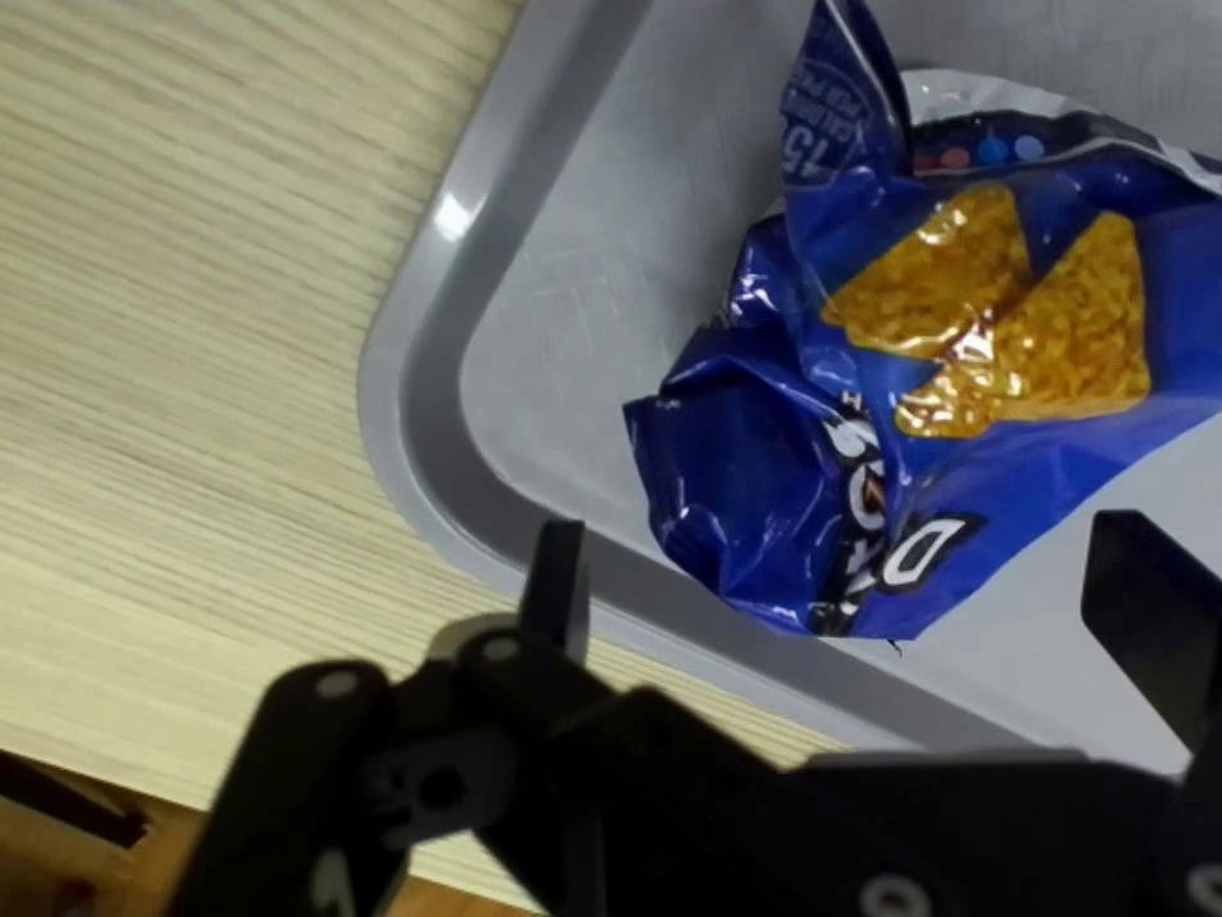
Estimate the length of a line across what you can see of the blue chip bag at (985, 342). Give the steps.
Real size ≈ 12.0 cm
Edge pixels: (847, 635), (1095, 111)
Apparent size = √((1095 − 847)² + (635 − 111)²) = 580 px
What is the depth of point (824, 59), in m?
0.150
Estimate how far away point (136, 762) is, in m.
0.321
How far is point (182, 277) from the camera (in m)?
0.218
